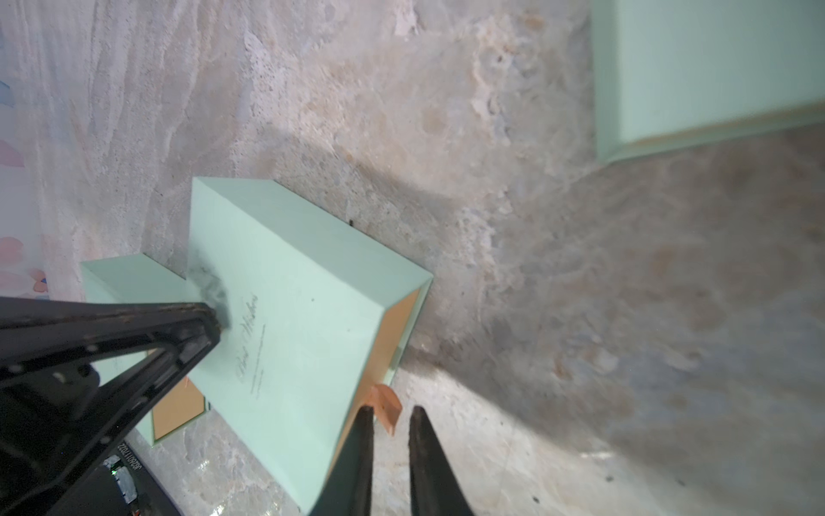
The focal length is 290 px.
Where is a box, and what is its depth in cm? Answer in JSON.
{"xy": [316, 298], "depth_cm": 9.0}
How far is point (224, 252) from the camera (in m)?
0.111
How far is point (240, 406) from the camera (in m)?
0.121
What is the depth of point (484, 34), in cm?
8.7
